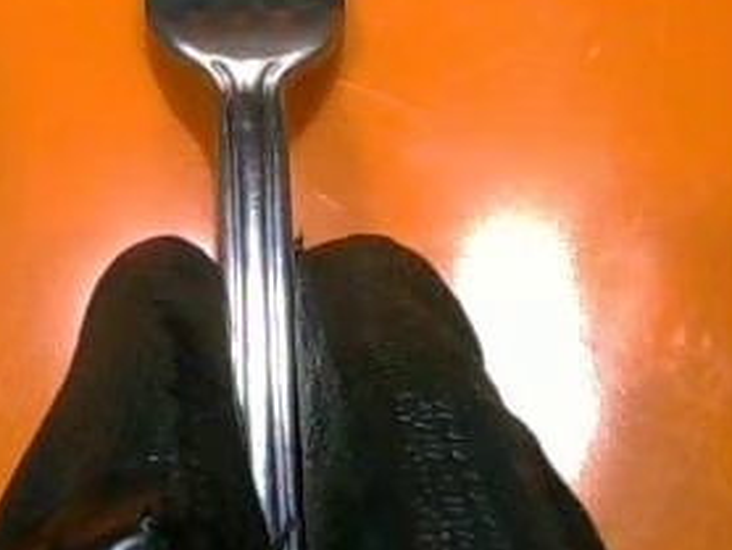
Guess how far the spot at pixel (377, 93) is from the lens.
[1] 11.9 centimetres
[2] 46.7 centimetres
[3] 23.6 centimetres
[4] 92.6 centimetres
1
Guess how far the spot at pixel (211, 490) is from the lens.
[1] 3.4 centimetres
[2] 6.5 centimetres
2
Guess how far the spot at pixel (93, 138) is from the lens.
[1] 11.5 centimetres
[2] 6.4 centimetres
1
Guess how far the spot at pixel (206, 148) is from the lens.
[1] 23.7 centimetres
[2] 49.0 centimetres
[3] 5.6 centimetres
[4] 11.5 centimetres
4
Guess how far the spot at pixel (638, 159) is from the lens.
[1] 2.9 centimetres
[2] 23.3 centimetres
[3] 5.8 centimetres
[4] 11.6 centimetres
4
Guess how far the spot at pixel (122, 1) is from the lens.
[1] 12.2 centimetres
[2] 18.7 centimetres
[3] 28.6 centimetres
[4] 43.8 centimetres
1
